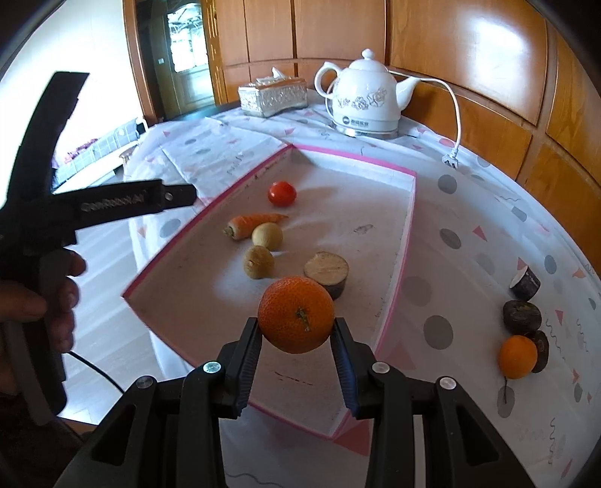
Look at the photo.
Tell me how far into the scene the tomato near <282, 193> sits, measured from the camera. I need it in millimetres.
237 millimetres
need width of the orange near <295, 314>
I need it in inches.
1.4 inches
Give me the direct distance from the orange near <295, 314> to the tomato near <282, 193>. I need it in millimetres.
166 millimetres
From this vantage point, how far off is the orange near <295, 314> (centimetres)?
10.1 centimetres
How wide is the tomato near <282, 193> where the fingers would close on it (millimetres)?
30 millimetres
